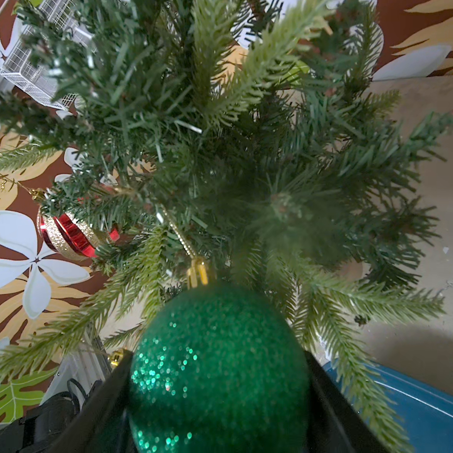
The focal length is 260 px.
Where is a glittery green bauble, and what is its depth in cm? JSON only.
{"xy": [217, 374], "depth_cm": 6.6}
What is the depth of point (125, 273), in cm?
16.0
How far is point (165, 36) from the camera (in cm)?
11.3
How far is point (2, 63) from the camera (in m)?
0.517
